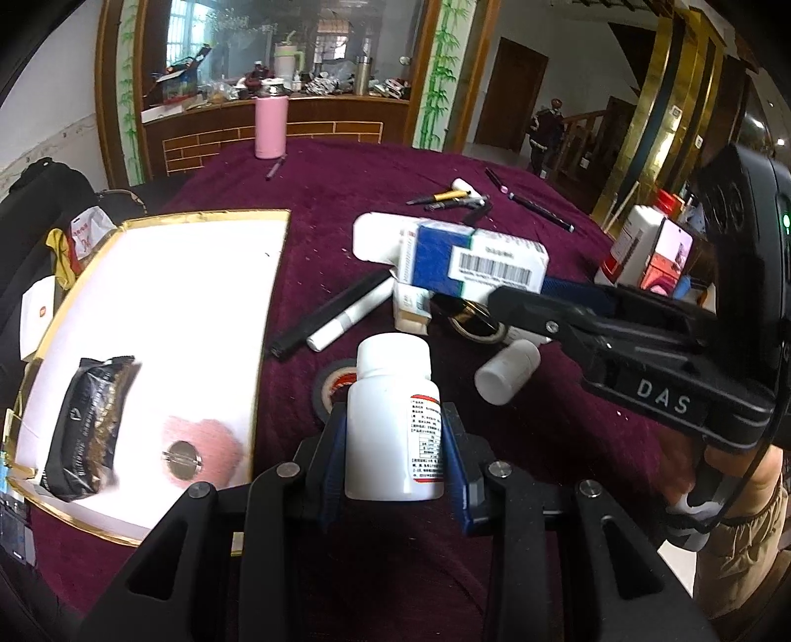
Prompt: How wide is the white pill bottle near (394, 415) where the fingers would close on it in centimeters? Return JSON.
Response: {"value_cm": 3.3}

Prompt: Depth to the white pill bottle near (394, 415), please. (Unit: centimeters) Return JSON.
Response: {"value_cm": 9.6}

